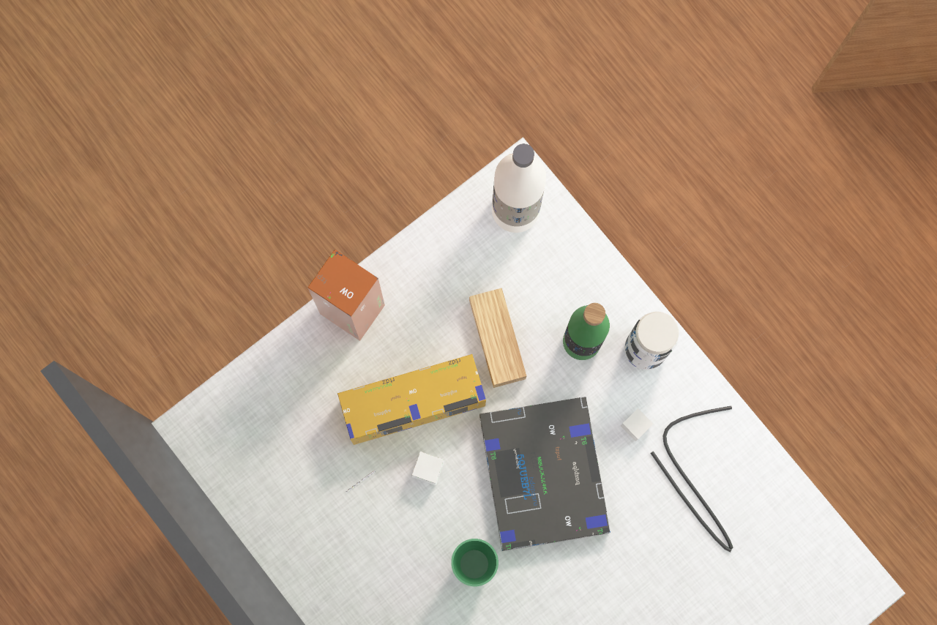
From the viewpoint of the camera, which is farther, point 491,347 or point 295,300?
point 295,300

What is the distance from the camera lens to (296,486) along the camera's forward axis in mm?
2341

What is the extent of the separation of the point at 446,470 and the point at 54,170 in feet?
4.865

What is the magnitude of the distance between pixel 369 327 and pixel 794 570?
2.454 ft

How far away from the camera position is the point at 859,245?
11.078 feet

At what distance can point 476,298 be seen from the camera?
2.363 meters

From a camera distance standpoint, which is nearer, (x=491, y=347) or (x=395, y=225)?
(x=491, y=347)

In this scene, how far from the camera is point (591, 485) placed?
2314mm

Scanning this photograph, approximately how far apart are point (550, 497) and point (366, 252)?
1.185 metres

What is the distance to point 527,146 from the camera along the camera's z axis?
6.997 ft

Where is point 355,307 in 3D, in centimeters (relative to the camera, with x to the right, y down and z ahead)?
(-16.1, -0.7, 218.8)

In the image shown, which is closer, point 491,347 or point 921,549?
point 491,347

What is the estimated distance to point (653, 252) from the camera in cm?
337.1

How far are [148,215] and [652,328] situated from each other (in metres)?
1.518

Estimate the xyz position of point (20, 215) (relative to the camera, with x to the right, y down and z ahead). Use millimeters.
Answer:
(-988, -214, 3378)

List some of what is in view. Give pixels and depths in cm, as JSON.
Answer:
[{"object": "jar", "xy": [651, 340], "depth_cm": 223.6}]

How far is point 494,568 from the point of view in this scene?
2.240m

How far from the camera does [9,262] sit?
3.358 metres
